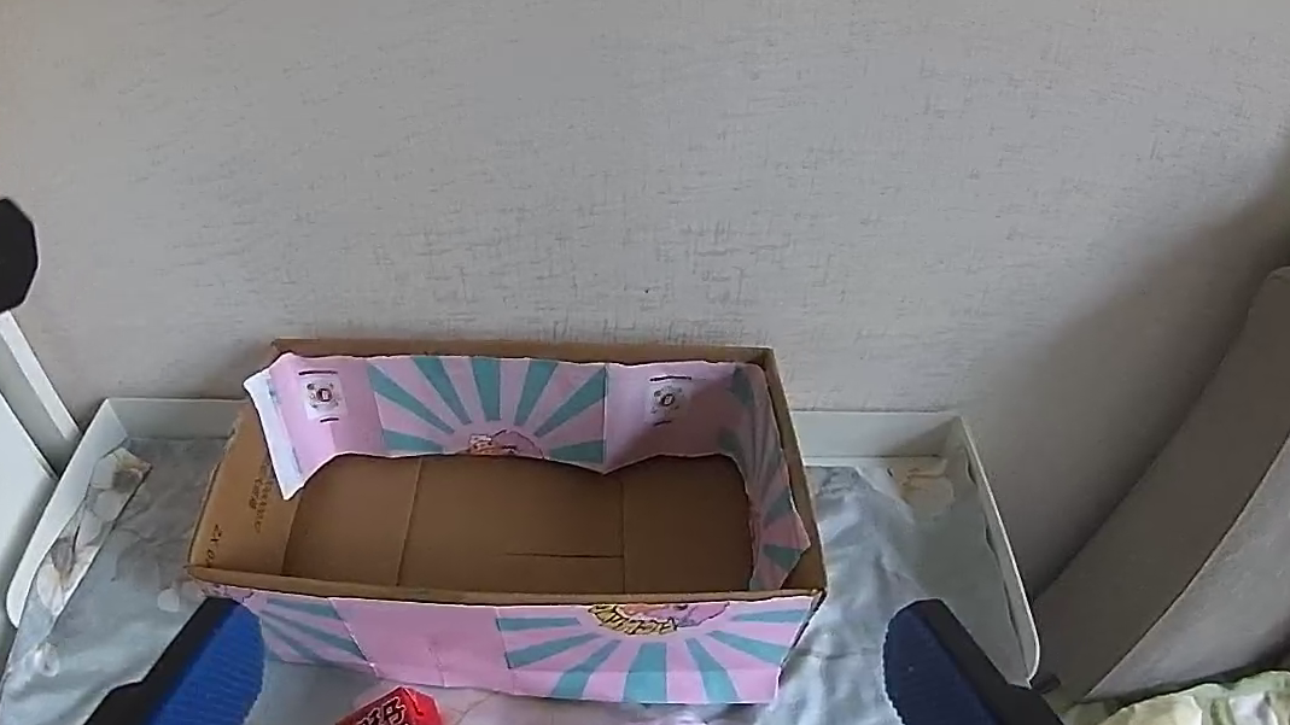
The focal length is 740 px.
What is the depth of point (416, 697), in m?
0.34
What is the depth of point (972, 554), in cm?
41.8
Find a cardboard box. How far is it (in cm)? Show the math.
Pixel: (581, 524)
Edge pixels: (504, 691), (510, 348)
Apparent size = sqrt((510 - 504)^2 + (691 - 348)^2) = 343 px
True size: about 18.6 cm
Distance = focal length * true size / apparent size = 740 * 18.6 / 343 = 40.1 cm
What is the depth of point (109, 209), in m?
0.38
